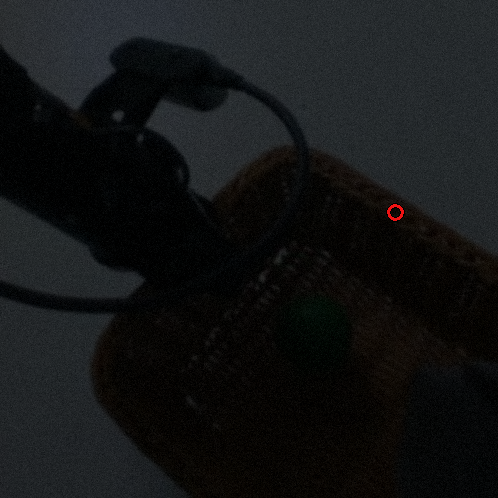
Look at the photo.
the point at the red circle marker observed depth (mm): 473
